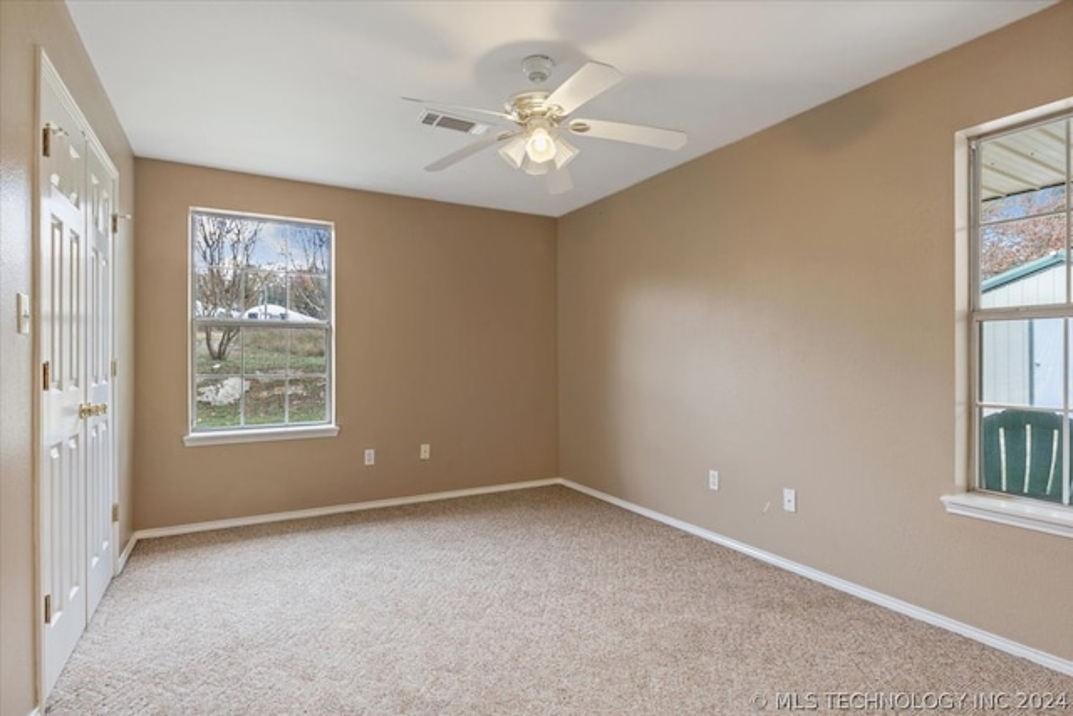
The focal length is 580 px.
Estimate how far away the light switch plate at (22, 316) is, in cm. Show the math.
Endpoints: (22, 293), (23, 335)
Physical span ≈ 12.6 cm
Span in the image = √((23 - 22)² + (335 - 293)²) = 42 px
Distance = focal length × physical span / span in the image = 580 × 12.6 / 42 = 174.0 cm
